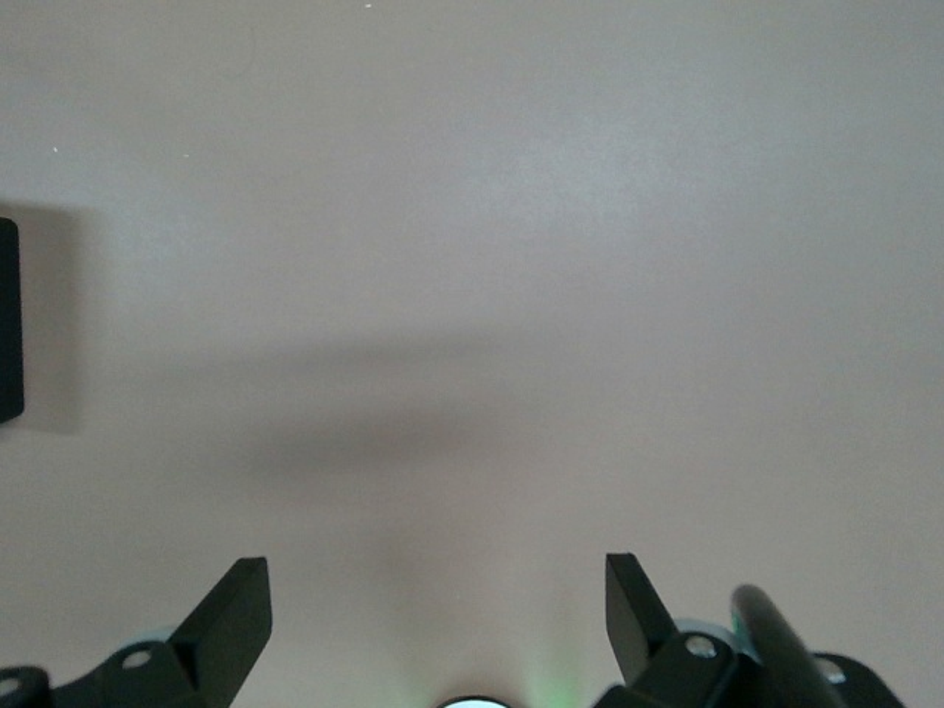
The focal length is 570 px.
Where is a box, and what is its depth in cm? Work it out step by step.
Location: (8, 316)
Edge pixels: (12, 220), (12, 418)
Size in the image = 418 - 220 = 198 px
Real size ≈ 21.9 cm
Distance = focal length · real size / size in the image = 570 · 21.9 / 198 = 63.0 cm
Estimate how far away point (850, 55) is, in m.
0.55
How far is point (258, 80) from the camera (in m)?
0.58
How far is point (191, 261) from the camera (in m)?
0.62
